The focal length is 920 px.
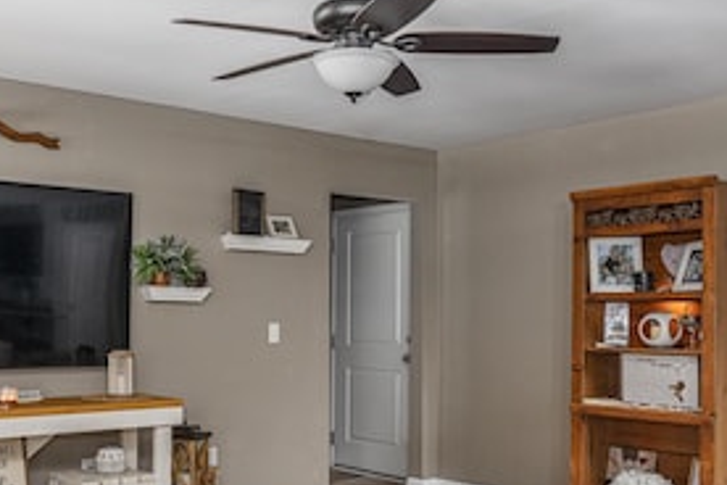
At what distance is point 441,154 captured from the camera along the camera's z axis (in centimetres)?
683

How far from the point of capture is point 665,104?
5.60 meters

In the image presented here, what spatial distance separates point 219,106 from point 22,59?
4.31 feet

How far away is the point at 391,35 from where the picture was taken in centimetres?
325

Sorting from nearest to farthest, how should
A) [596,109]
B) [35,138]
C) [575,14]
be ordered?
[575,14] < [35,138] < [596,109]

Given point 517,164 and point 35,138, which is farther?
point 517,164

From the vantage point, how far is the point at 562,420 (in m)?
5.95

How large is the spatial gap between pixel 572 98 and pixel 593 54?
0.86 metres

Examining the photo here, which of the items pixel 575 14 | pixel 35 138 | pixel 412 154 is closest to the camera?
pixel 575 14

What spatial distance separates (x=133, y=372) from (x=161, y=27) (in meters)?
1.96

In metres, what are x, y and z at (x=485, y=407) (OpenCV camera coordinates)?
(0.81, 1.13, 6.38)

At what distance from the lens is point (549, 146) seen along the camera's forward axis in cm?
622

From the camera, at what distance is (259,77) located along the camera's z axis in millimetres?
4725

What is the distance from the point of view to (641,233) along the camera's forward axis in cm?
538

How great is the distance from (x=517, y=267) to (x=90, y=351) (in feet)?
9.52

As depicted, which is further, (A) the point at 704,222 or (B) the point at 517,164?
(B) the point at 517,164

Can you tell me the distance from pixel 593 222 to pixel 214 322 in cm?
228

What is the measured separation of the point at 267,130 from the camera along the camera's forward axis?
5788 millimetres

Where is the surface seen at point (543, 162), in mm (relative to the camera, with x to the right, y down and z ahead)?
(1131, -503, 6228)

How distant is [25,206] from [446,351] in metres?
3.26

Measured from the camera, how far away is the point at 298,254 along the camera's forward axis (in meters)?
5.89

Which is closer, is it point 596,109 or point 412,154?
point 596,109

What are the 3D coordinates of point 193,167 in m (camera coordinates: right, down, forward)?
(-1.01, -0.44, 5.41)
